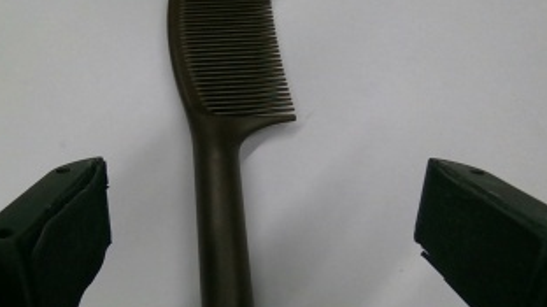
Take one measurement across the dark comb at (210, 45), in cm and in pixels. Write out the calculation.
True size ≈ 4.9 cm
Endpoints: (172, 53), (274, 34)
Apparent size = √((274 - 172)² + (53 - 34)²) = 104 px
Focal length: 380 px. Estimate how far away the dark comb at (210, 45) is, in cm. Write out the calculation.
Depth = focal length × true size / apparent size = 380 × 4.9 / 104 = 17.9 cm
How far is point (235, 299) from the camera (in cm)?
13.8
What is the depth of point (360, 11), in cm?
18.6
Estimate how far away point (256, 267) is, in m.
0.149
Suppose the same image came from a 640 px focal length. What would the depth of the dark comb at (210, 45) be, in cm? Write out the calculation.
Depth = focal length × true size / apparent size = 640 × 4.9 / 104 = 30.2 cm
